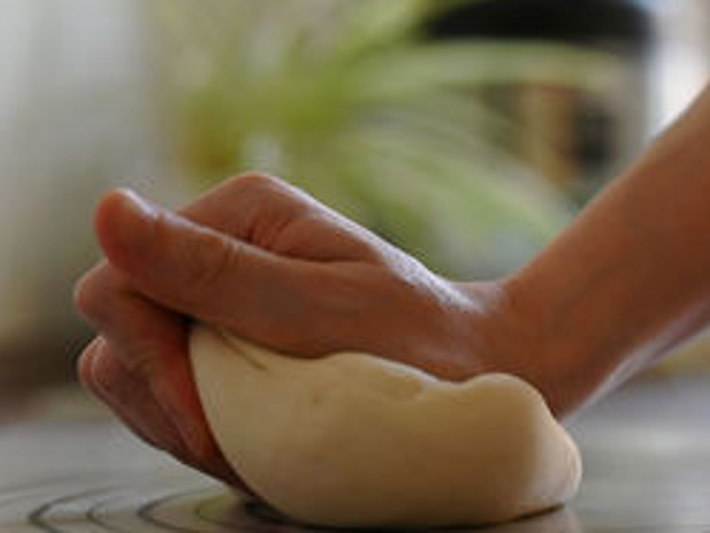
1. Give the true size of the ball of dough at (x=380, y=437) along its longest axis. (in centimeters)
12.1cm
